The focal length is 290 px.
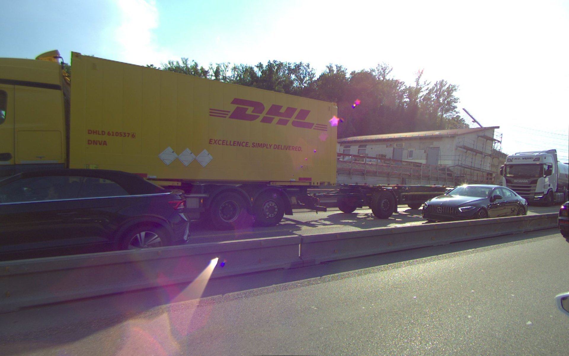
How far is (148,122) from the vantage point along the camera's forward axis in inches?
278

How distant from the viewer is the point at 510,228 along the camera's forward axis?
895 cm

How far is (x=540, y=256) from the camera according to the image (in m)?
5.96

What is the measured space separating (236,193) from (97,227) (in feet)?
13.8

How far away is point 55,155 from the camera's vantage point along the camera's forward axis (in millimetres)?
6216

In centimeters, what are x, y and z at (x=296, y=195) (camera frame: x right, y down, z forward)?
(35, 51, 1024)

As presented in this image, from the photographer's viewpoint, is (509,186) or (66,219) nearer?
(66,219)

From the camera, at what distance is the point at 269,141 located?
345 inches

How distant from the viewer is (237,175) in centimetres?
828

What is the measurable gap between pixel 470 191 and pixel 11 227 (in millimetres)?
13555

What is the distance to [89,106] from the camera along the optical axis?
21.2ft

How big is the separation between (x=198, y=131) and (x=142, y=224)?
3604 millimetres

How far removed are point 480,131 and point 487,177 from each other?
587cm

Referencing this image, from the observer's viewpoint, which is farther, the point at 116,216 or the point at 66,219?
the point at 116,216

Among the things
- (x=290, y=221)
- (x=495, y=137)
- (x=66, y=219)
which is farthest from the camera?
(x=495, y=137)

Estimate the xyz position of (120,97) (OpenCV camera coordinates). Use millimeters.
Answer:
(-3828, -1836, 6727)

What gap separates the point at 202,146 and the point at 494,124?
44.3m

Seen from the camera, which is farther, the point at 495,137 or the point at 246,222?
the point at 495,137

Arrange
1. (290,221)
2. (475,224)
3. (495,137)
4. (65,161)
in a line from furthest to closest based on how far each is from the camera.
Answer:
(495,137)
(290,221)
(475,224)
(65,161)

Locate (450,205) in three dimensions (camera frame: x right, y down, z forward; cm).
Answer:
(563, 85, 1005)

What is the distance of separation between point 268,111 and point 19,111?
222 inches

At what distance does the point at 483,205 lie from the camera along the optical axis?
1002 centimetres

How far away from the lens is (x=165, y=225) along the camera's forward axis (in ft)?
15.5
